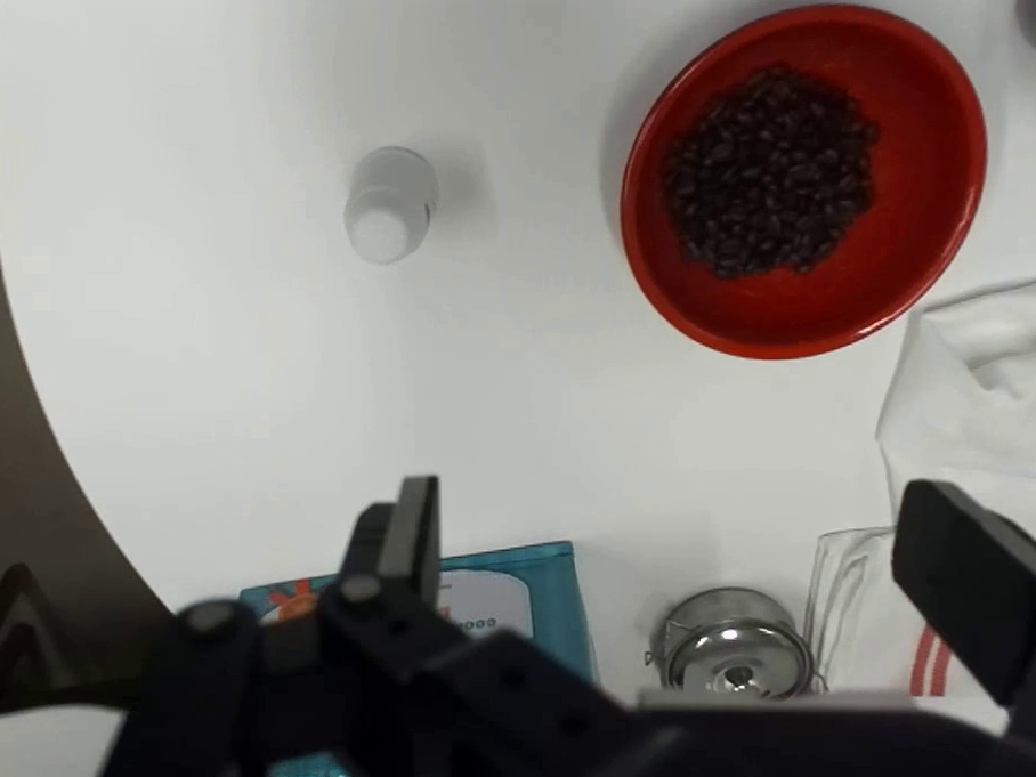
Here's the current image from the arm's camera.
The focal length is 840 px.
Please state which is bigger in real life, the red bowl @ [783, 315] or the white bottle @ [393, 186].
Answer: The red bowl.
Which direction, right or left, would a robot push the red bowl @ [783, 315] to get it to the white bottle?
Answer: Left.
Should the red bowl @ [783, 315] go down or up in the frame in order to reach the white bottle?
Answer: Up.
